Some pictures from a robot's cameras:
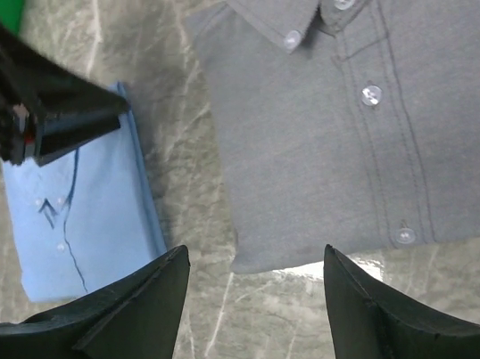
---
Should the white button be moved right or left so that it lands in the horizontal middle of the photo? left
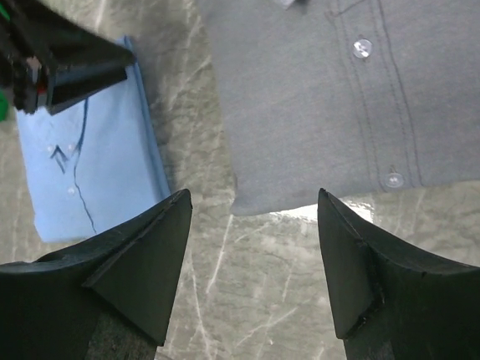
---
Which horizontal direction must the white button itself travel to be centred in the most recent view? left
